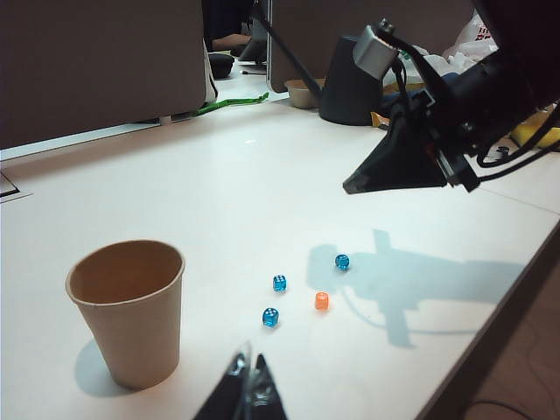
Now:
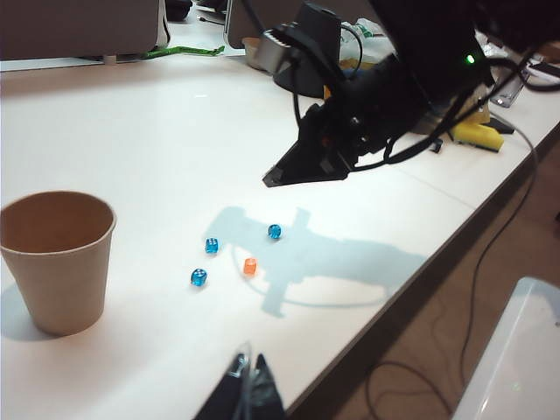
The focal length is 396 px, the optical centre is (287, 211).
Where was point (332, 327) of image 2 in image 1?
[423, 362]
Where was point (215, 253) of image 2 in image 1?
[284, 290]
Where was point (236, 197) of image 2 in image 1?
[298, 232]
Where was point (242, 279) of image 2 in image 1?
[316, 314]
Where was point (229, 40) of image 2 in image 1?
[272, 86]
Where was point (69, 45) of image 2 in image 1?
[128, 112]
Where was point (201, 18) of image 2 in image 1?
[244, 72]
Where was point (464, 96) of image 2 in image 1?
moved
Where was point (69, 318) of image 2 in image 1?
[146, 369]
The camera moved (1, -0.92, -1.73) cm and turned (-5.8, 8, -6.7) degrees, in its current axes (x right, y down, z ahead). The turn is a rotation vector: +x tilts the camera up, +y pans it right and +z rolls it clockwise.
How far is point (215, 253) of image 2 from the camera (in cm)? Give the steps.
In image 1: (284, 290)
Lens distortion: small
With the camera's turn undone = (284, 290) rotated by (5.8, -8, 6.7) degrees = (222, 246)
Parallax in x = 222 − 215 = 7 px, too small to triangulate
Depth ≈ 41.9 cm
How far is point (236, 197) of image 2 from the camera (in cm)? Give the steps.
In image 1: (298, 232)
Lens distortion: small
With the camera's turn undone = (298, 232) rotated by (5.8, -8, 6.7) degrees = (242, 190)
Parallax in y = 190 − 197 = -7 px, too small to triangulate
Depth ≈ 51.5 cm
